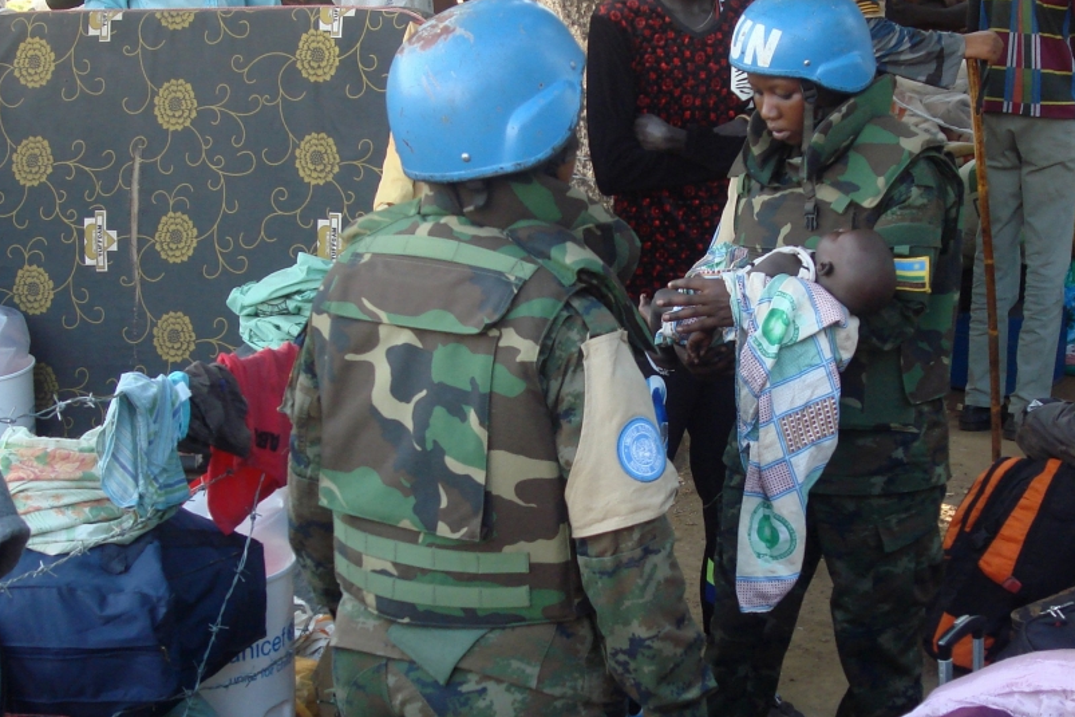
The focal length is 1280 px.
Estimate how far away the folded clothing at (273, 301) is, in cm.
348.4
